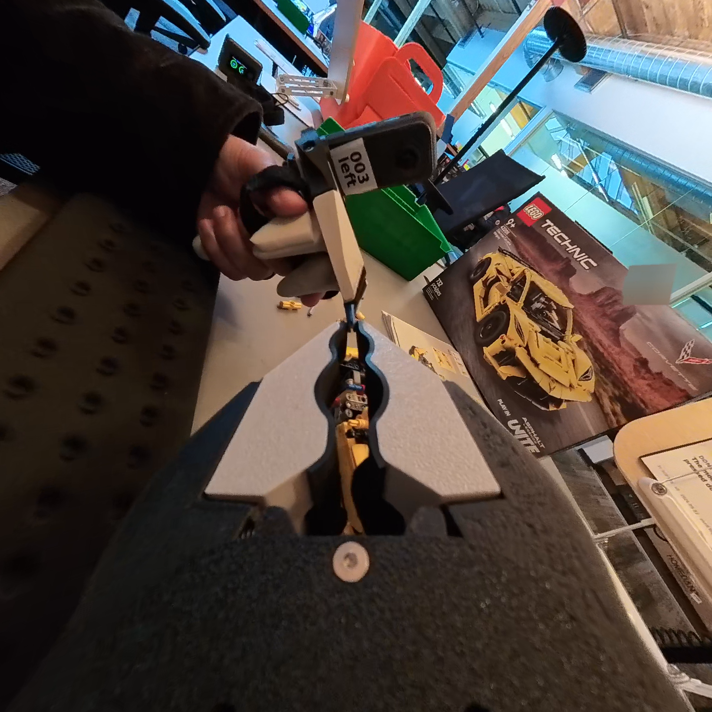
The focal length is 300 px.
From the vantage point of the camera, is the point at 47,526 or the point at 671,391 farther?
the point at 671,391

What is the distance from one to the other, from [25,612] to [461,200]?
156.5cm

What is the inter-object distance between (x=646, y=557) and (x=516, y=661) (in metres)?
4.036

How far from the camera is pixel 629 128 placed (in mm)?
3591

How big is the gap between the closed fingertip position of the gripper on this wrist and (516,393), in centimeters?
42.4

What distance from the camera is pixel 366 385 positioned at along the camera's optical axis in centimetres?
10.9

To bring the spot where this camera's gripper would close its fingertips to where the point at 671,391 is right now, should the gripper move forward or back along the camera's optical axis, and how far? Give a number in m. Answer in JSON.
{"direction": "forward", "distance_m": 0.210}

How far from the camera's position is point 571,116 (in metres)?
4.201

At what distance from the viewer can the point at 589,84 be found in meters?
4.093

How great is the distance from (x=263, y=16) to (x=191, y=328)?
3132 millimetres

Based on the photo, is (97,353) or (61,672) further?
(97,353)

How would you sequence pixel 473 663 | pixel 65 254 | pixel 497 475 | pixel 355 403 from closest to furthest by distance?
pixel 473 663 → pixel 497 475 → pixel 65 254 → pixel 355 403

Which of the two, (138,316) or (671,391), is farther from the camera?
(671,391)

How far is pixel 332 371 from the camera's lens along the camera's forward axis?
10.2 centimetres

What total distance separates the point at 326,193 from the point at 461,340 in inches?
18.10

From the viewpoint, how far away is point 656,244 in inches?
139.98

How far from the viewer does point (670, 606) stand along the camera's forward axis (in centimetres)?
232.9

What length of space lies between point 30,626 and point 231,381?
14.3cm

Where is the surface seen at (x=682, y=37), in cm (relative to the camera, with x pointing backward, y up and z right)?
(-327.6, 349.5, 358.1)

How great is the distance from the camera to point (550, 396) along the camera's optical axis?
447 mm

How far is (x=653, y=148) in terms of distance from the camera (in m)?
3.351

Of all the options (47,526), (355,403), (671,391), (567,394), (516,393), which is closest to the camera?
(47,526)

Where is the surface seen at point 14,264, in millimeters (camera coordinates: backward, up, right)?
(-148, 46, -170)

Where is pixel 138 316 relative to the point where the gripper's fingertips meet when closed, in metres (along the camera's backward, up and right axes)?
(-0.026, 0.009, -0.129)

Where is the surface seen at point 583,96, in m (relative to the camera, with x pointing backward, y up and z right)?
(-4.131, 3.588, 3.141)

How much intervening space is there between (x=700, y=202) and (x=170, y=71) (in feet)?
17.047

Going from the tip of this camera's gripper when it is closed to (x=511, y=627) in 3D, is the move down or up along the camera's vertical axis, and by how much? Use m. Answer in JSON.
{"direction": "down", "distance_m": 0.054}
